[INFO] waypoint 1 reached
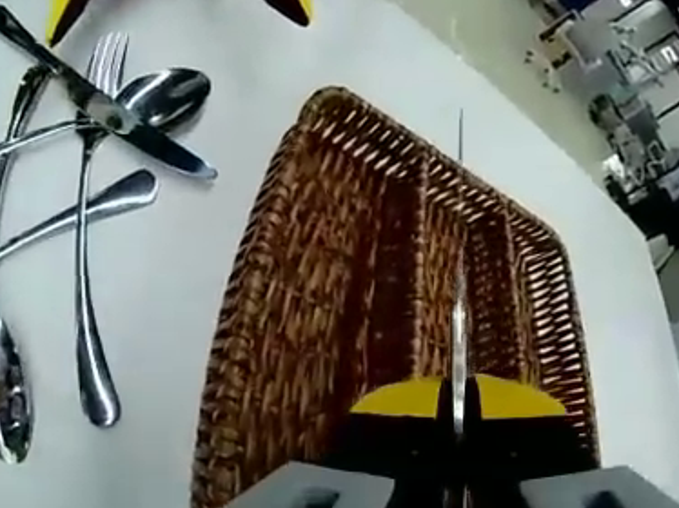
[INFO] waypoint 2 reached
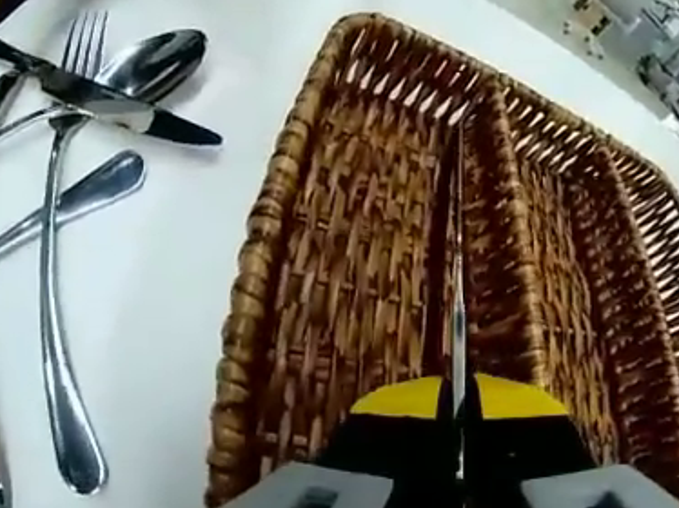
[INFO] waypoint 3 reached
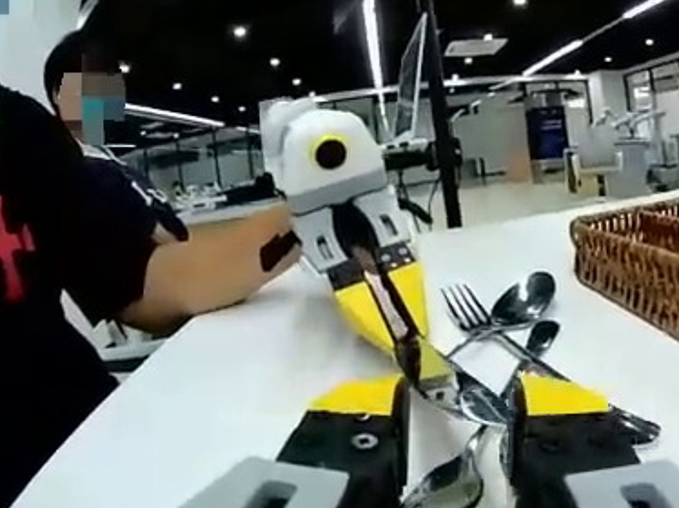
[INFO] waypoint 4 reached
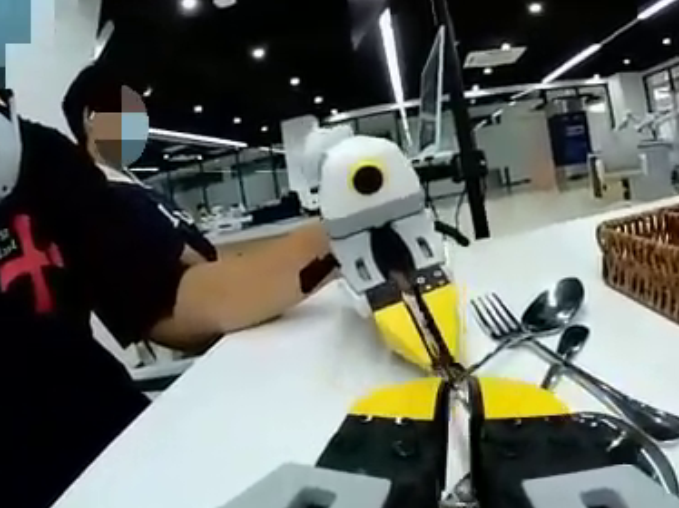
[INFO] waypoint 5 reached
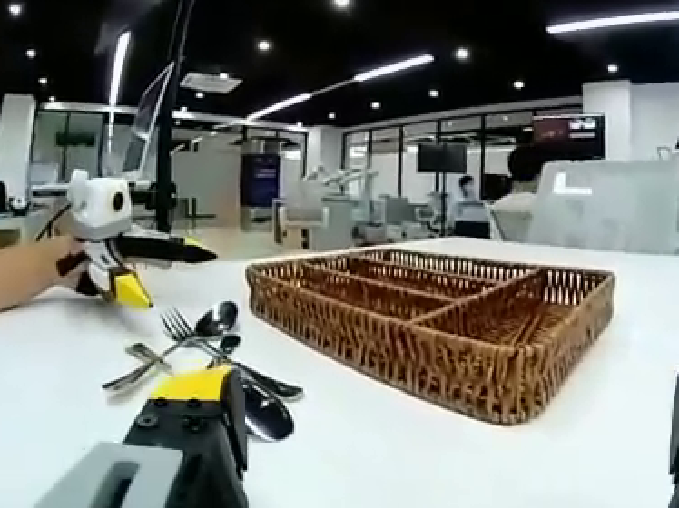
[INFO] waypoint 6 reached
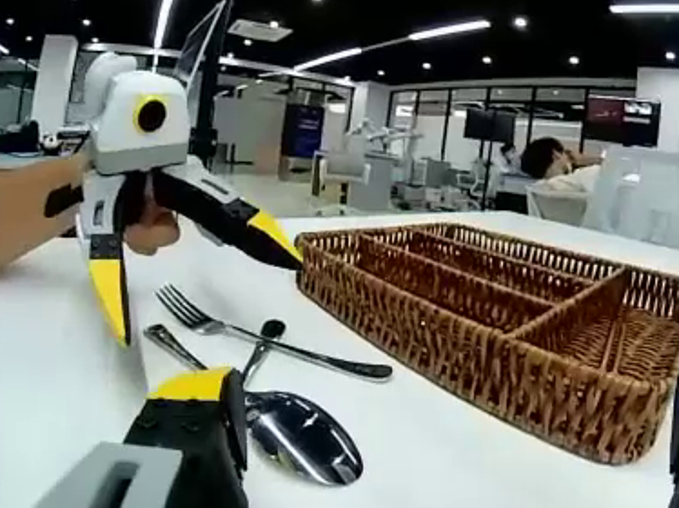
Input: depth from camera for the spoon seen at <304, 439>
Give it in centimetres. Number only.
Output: 17.8
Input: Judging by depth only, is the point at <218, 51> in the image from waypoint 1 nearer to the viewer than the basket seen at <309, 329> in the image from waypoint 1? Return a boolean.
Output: False
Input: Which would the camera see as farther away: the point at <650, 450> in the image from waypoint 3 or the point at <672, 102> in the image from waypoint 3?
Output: point at <672, 102> in the image from waypoint 3
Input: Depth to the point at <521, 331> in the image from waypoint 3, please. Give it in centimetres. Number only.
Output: 23.6
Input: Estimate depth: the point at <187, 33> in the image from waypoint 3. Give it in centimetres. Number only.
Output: 372.8
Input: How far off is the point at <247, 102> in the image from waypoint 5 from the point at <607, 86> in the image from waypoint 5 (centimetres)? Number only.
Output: 536.0
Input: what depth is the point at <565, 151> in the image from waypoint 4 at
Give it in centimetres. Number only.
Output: 439.2
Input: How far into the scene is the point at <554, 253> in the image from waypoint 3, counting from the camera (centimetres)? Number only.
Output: 37.4
